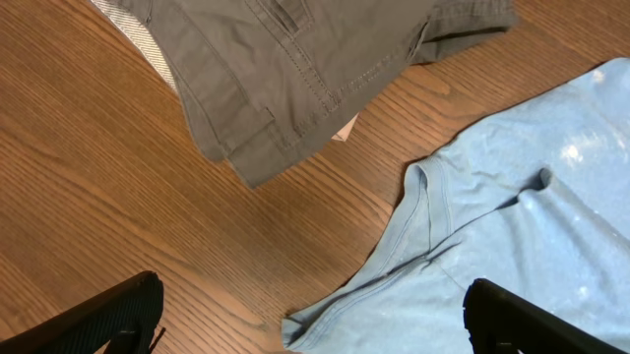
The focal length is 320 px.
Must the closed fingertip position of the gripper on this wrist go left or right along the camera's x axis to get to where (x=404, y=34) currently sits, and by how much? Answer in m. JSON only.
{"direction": "right", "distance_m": 0.062}

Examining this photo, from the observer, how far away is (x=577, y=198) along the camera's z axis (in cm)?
28.1

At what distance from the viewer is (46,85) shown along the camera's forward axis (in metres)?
0.332

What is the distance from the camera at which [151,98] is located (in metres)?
0.321

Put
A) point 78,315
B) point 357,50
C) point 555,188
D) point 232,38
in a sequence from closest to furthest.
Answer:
1. point 78,315
2. point 357,50
3. point 232,38
4. point 555,188

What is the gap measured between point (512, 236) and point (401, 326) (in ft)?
0.424

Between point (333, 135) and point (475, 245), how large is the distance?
165mm

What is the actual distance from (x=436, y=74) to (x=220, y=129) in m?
0.200

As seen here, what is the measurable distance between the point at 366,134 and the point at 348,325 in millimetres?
179

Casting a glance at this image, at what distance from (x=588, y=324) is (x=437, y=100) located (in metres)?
0.236

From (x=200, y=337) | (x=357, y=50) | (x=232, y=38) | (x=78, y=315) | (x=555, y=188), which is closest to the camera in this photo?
(x=78, y=315)

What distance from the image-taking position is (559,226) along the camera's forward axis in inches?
11.06

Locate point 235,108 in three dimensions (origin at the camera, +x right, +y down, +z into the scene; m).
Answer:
(-0.061, -0.053, 0.245)

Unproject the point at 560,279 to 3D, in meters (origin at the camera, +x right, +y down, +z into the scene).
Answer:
(0.216, 0.090, 0.280)

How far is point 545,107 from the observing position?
0.282m

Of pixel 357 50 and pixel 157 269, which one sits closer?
pixel 357 50

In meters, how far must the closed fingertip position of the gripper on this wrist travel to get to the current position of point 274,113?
0.169

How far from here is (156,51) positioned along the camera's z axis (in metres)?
0.278

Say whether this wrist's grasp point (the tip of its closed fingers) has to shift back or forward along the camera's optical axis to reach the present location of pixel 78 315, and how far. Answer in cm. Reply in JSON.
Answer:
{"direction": "back", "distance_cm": 3.0}

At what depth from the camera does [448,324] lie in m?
0.287

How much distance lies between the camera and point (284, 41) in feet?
0.782

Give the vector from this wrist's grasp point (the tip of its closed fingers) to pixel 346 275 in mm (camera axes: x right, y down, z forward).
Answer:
(29, 58, 203)

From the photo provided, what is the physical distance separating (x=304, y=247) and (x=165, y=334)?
0.164 metres

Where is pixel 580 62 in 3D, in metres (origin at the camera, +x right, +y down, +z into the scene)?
(0.237, -0.104, 0.284)

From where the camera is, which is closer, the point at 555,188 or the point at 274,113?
the point at 274,113

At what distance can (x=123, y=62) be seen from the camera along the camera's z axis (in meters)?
0.325

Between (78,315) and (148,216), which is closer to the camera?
(78,315)
